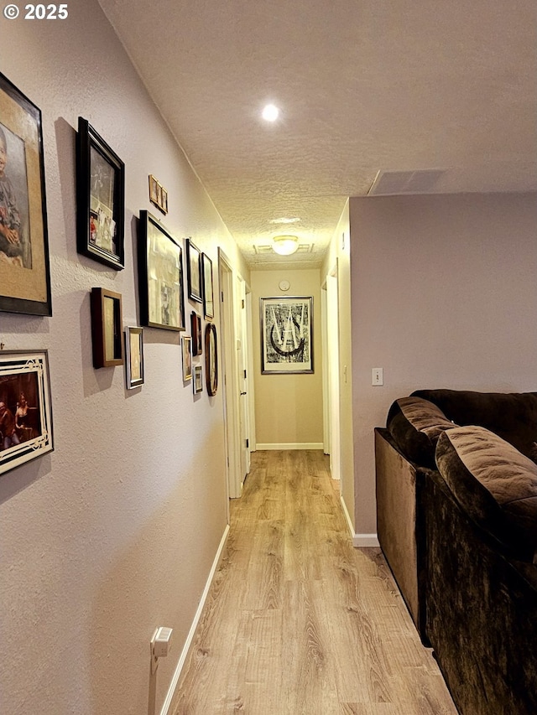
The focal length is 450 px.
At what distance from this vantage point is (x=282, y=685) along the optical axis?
1.84m

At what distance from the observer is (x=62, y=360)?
985mm

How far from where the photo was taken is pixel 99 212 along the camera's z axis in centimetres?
116

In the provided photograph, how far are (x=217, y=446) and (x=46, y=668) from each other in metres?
2.10

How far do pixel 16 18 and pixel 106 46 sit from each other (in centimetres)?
51

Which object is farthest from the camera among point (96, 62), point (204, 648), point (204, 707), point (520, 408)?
point (520, 408)

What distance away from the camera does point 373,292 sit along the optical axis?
3012 mm

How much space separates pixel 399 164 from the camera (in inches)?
96.0

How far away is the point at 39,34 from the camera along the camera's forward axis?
36.4 inches

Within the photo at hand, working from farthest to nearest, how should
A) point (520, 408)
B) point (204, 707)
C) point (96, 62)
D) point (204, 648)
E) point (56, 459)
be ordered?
point (520, 408) → point (204, 648) → point (204, 707) → point (96, 62) → point (56, 459)

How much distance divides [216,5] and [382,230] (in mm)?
1984

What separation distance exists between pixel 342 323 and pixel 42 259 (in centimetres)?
273

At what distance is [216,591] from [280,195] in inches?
94.9

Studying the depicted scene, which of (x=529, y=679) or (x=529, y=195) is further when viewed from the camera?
(x=529, y=195)

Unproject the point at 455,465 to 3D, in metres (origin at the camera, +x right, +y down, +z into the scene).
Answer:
(0.64, 0.37, 1.53)

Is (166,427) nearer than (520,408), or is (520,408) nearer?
(166,427)

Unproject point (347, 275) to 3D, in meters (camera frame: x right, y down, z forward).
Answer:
(0.55, -0.57, 3.14)

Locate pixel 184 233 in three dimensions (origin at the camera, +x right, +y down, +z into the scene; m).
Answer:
(-0.40, -0.59, 2.14)

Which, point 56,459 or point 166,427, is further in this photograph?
point 166,427

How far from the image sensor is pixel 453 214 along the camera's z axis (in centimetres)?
300

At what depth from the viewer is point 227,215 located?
10.7ft

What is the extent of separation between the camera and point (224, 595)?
8.22ft

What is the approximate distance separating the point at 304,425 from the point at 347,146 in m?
4.10
